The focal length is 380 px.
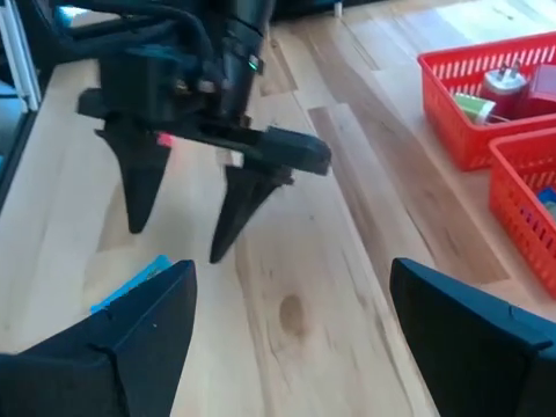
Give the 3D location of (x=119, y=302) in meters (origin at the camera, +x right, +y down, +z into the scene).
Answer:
(-0.032, 0.019, 0.075)

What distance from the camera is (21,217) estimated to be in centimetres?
34.2

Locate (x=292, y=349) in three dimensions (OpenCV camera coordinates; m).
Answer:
(0.009, 0.092, 0.245)

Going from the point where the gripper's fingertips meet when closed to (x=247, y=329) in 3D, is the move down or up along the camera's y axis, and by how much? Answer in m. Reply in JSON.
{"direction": "down", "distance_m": 0.065}

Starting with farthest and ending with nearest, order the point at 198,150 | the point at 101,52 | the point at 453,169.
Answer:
1. the point at 101,52
2. the point at 198,150
3. the point at 453,169

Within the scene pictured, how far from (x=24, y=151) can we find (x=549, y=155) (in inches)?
19.71

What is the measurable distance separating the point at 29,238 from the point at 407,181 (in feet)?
1.108

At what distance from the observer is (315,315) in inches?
10.17

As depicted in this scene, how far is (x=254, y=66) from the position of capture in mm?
250

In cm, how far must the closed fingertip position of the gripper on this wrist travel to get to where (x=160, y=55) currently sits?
13.4

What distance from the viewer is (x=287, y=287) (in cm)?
27.4

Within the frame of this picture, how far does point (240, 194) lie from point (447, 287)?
167mm

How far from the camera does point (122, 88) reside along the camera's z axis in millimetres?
190

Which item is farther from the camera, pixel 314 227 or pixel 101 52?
pixel 101 52

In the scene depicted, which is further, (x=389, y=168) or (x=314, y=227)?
(x=389, y=168)

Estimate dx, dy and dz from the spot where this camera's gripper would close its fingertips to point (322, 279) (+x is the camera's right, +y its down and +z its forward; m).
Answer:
(0.026, 0.034, 0.166)

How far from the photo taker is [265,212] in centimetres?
32.0

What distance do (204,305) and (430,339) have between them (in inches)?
8.14

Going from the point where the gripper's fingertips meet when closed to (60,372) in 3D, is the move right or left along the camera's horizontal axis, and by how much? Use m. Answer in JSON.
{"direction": "left", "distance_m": 0.033}

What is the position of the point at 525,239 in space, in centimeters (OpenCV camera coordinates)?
(17.0, 2.1, 26.2)

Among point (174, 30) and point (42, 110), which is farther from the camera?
point (42, 110)

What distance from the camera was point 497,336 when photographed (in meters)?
0.067

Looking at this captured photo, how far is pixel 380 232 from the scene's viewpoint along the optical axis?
0.976ft

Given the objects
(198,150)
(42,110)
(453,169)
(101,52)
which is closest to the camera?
(453,169)

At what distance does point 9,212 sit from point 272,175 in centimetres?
28.0

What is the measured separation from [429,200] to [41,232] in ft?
1.115

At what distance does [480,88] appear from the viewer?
0.372 metres
